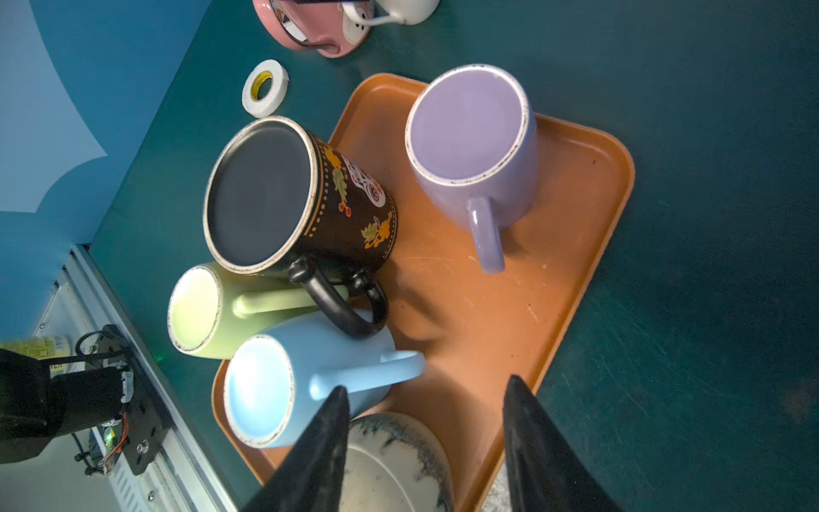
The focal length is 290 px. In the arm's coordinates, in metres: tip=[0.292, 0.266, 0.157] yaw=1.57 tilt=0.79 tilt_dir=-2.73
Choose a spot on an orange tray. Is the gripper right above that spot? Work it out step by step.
Orange tray: at (484, 324)
Spot straight below the gripper: (480, 354)
Offset right in the image ≈ 0.005 m
Offset up in the image ≈ 0.022 m
Image right, in the arm's axes = (cos(yaw), sin(yaw)) = (cos(1.57), sin(1.57)) = (0.001, 1.000)
Image up, in the arm's axes = (-sin(yaw), cos(yaw)) = (-1.000, 0.001)
Move = offset right × image right + offset up × image up = 0.005 × (0.001, 1.000) + 0.022 × (-1.000, 0.001) = (-0.022, 0.005) m
Target = tip + move = (0.292, 0.266) + (-0.022, 0.005) = (0.270, 0.271) m
Distance to move = √((-0.022)² + 0.005²) = 0.023 m
Lined up (within 0.02 m)? 0.023 ≥ 0.02, so no
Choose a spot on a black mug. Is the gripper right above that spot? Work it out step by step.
Black mug: at (300, 217)
Spot straight below the gripper: (480, 354)
Offset right in the image ≈ -0.086 m
Offset up in the image ≈ 0.080 m
Image right, in the arm's axes = (cos(yaw), sin(yaw)) = (cos(1.57), sin(1.57)) = (0.001, 1.000)
Image up, in the arm's axes = (-sin(yaw), cos(yaw)) = (-1.000, 0.001)
Move = offset right × image right + offset up × image up = -0.086 × (0.001, 1.000) + 0.080 × (-1.000, 0.001) = (-0.080, -0.086) m
Target = tip + move = (0.292, 0.266) + (-0.080, -0.086) = (0.212, 0.180) m
Distance to move = √((-0.080)² + (-0.086)²) = 0.117 m
Lined up (within 0.02 m)? 0.117 ≥ 0.02, so no
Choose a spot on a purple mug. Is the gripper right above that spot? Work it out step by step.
Purple mug: at (470, 137)
Spot straight below the gripper: (480, 354)
Offset right in the image ≈ 0.015 m, after correcting for the viewing angle (in raw pixels, the point is left of the landing spot)
Offset up in the image ≈ 0.120 m
Image right, in the arm's axes = (cos(yaw), sin(yaw)) = (cos(1.57), sin(1.57)) = (0.001, 1.000)
Image up, in the arm's axes = (-sin(yaw), cos(yaw)) = (-1.000, 0.001)
Move = offset right × image right + offset up × image up = 0.015 × (0.001, 1.000) + 0.120 × (-1.000, 0.001) = (-0.120, 0.015) m
Target = tip + move = (0.292, 0.266) + (-0.120, 0.015) = (0.172, 0.281) m
Distance to move = √((-0.120)² + 0.015²) = 0.121 m
Lined up (within 0.02 m)? 0.121 ≥ 0.02, so no
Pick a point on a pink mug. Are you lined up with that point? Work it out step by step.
Pink mug: at (305, 25)
Spot straight below the gripper: (480, 354)
Offset right in the image ≈ -0.144 m
Offset up in the image ≈ 0.285 m
Image right, in the arm's axes = (cos(yaw), sin(yaw)) = (cos(1.57), sin(1.57)) = (0.001, 1.000)
Image up, in the arm's axes = (-sin(yaw), cos(yaw)) = (-1.000, 0.001)
Move = offset right × image right + offset up × image up = -0.144 × (0.001, 1.000) + 0.285 × (-1.000, 0.001) = (-0.285, -0.144) m
Target = tip + move = (0.292, 0.266) + (-0.285, -0.144) = (0.007, 0.122) m
Distance to move = √((-0.285)² + (-0.144)²) = 0.319 m
Lined up (within 0.02 m)? 0.319 ≥ 0.02, so no
